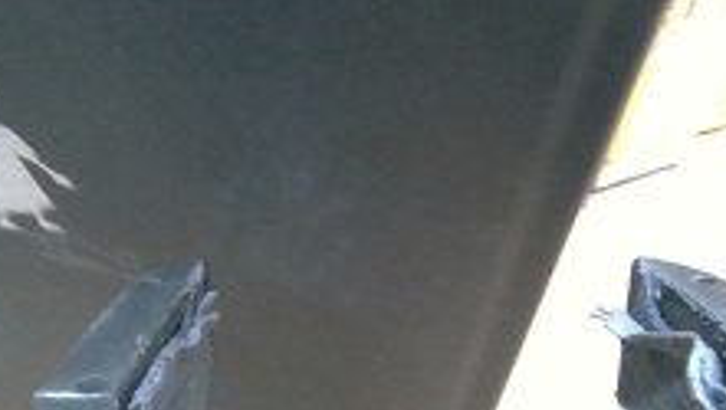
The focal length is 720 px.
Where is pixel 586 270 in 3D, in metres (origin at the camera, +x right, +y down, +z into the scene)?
(0.075, 0.022, 0.239)

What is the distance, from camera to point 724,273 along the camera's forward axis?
243 millimetres

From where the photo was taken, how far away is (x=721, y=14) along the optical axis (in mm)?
255

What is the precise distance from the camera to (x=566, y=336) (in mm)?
217

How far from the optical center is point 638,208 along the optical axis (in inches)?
10.42

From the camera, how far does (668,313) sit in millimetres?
90

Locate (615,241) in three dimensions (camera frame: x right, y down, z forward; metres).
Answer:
(0.089, 0.013, 0.251)

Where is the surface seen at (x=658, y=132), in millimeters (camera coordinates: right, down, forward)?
(111, -27, 272)

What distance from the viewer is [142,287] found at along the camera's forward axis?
0.087m

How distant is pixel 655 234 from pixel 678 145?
0.052 m

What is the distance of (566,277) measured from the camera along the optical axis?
0.236m

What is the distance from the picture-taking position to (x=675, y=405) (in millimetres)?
84

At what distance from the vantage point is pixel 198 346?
0.290 feet
